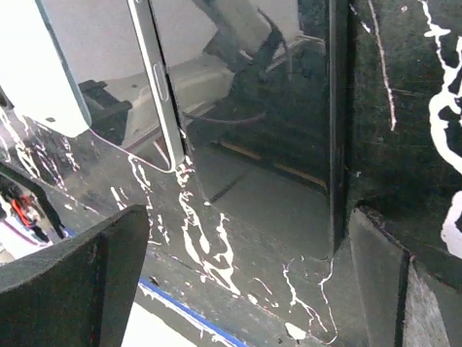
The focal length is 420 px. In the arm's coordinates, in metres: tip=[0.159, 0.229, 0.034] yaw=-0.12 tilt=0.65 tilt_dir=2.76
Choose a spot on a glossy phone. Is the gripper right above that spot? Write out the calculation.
Glossy phone: pixel (256, 54)
Where the gripper would land: (278, 185)
Error right in the image: about -0.009 m
Error up in the image: about 0.051 m
Image right, in the arm's axes = (cos(yaw), sin(yaw)) = (cos(-0.12), sin(-0.12)) = (0.993, -0.120)
Image up, in the arm's axes = (-sin(yaw), cos(yaw)) = (0.120, 0.993)
Move = error right * image right + error up * image up = -0.009 * (0.993, -0.120) + 0.051 * (0.120, 0.993) = (-0.003, 0.052) m
Goal = tip + move = (0.159, 0.229) + (-0.003, 0.052) = (0.156, 0.281) m
Length of the move = sqrt((-0.003)^2 + 0.052^2) = 0.052 m
Lined up (within 0.02 m)? 0.052 >= 0.02, so no
